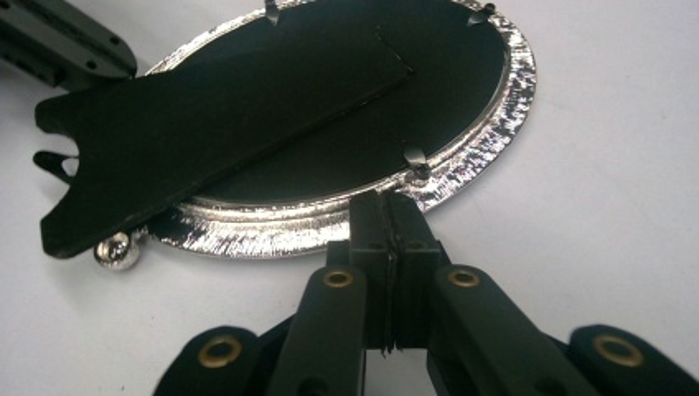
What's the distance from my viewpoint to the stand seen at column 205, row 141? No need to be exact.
103 millimeters
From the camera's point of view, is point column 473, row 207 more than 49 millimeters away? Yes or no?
yes
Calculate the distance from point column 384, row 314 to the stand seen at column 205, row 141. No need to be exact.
70 millimeters
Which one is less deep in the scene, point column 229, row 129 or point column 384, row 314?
point column 384, row 314
